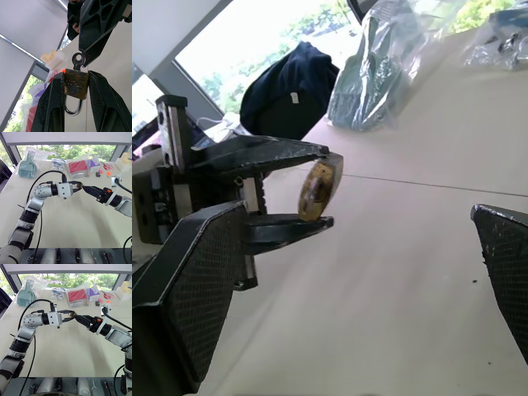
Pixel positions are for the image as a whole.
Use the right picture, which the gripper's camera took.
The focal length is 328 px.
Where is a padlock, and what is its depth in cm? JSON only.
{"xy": [318, 188], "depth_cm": 12.7}
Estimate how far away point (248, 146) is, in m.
0.140
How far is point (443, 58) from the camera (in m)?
0.498
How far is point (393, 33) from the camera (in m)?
0.509
